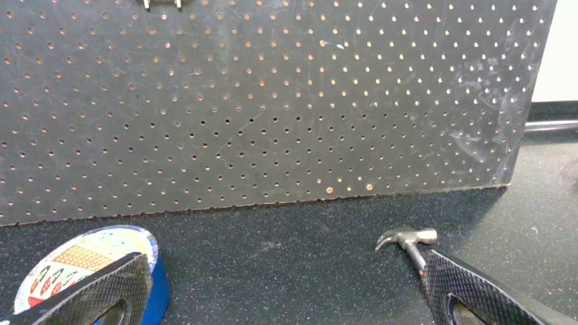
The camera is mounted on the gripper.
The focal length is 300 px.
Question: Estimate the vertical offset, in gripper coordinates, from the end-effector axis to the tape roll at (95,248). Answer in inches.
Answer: 4.0 inches down.

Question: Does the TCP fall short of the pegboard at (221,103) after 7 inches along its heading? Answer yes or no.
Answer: Yes.

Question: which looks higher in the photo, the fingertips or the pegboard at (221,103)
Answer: The pegboard at (221,103).

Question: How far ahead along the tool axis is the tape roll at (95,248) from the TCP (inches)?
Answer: 4.1 inches.

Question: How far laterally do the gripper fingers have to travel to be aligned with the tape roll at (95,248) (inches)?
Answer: 6.3 inches to the left.

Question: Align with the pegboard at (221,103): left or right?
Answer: Left.

